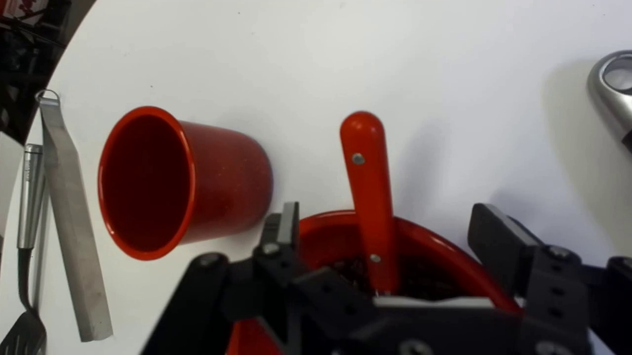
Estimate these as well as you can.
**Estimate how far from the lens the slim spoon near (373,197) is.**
156 millimetres.

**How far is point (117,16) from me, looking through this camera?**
365 millimetres.

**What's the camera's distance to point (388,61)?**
224 millimetres.

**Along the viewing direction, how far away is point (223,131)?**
247 millimetres.

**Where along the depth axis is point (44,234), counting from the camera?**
448 millimetres.

